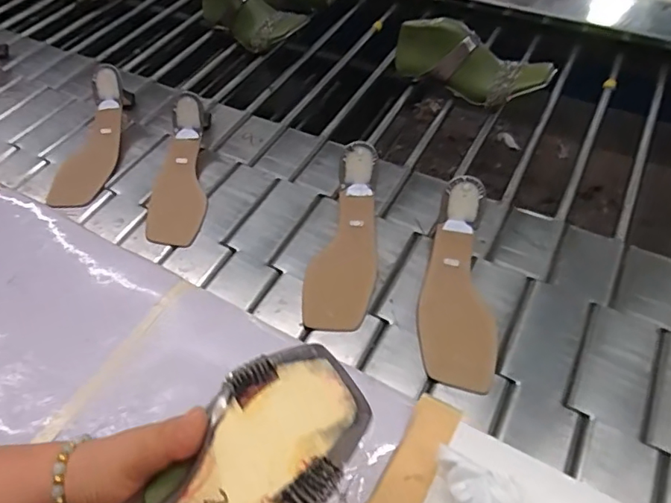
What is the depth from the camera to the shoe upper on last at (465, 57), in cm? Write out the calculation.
Opposite edges: (401, 25), (548, 84)
True size parallel to the image plane ~ 23.2 cm
Apparent size = sqrt((548 - 401)**2 + (84 - 25)**2) = 158 px
Focal length ~ 520 px
Distance = focal length * true size / apparent size = 520 * 23.2 / 158 = 76.4 cm
